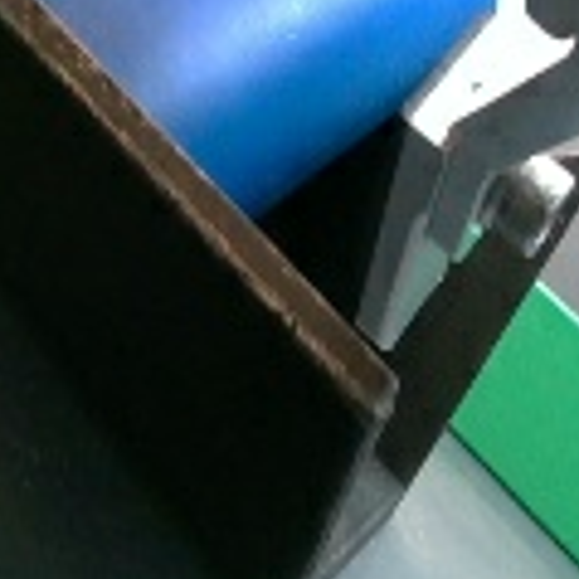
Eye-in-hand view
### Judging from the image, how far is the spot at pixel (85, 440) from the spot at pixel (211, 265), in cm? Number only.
4.1

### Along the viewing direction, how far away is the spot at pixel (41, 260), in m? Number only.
0.109

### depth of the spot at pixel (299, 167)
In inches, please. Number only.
5.2

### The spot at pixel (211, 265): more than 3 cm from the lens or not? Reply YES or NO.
YES

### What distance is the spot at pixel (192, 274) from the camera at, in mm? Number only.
85

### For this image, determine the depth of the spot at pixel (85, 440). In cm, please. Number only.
11.1

